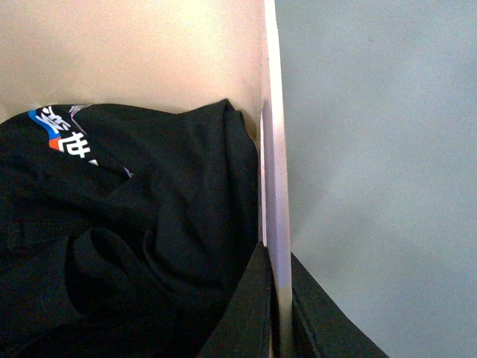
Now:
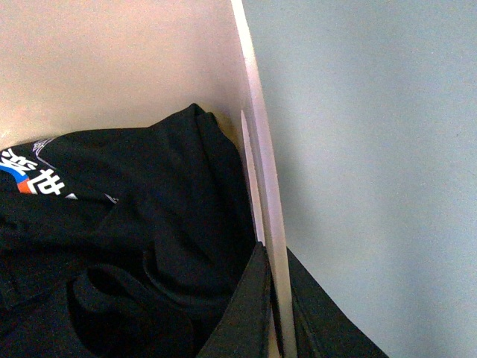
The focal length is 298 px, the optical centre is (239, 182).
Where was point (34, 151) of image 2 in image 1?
[70, 113]
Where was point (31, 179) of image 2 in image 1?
[62, 138]
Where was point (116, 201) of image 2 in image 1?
[132, 176]
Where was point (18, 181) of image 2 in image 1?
[50, 138]
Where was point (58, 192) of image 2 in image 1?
[83, 156]
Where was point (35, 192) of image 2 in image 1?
[62, 150]
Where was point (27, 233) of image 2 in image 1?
[45, 185]
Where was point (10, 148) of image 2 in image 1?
[50, 105]
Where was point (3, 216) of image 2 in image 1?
[28, 165]
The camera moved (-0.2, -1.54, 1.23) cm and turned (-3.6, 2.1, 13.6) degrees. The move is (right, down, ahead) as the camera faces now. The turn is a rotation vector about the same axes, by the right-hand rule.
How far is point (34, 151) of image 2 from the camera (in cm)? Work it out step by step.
Match in image 1: (70, 113)
Lens distortion: small
Without the rotation = (70, 113) rotated by (3.6, -2.1, -13.6) degrees = (39, 136)
Shift in y = 136 - 151 = -15 px
Pixels from centre = 136 - 182 = -46 px
Depth = (focal length * move down - pixels from centre * move ahead) / shift = (298 * (-1.54) - (-46) * 1.23) / (-15) = (-458.92 - (-56.58)) / (-15) = -402.34 / (-15) = 26.8 cm
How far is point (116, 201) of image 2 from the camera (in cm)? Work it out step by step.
Match in image 1: (132, 176)
Lens distortion: small
Without the rotation = (132, 176) rotated by (3.6, -2.1, -13.6) degrees = (119, 184)
Shift in y = 184 - 201 = -17 px
Pixels from centre = 184 - 182 = 2 px
Depth = (focal length * move down - pixels from centre * move ahead) / shift = (298 * (-1.54) - 2 * 1.23) / (-17) = (-458.92 - 2.46) / (-17) = -461.38 / (-17) = 27.1 cm
